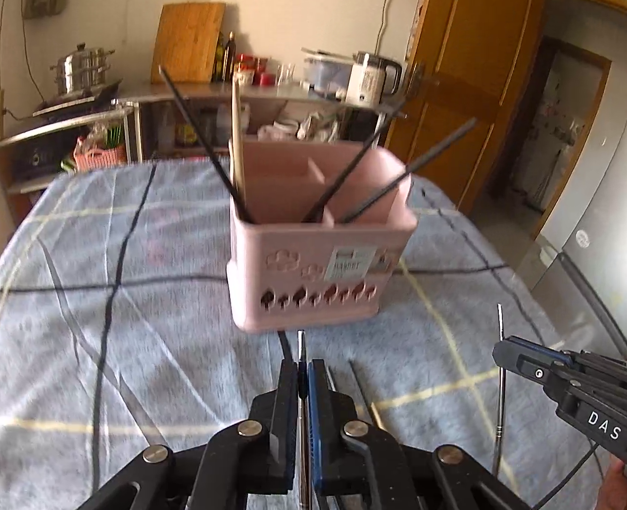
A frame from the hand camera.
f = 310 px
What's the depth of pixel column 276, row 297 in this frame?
approximately 0.250 m
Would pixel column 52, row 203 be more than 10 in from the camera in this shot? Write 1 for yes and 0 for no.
1
